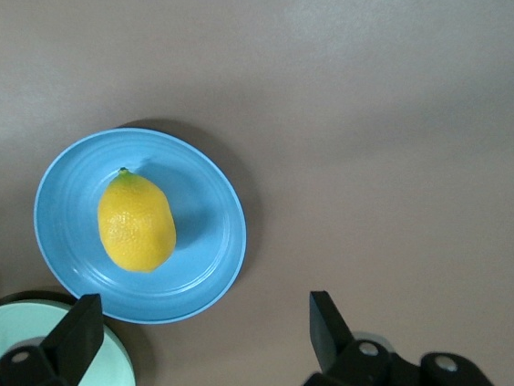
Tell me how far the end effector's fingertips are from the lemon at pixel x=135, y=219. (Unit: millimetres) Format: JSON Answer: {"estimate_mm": 133}
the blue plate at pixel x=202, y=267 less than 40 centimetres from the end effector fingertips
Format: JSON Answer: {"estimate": true}
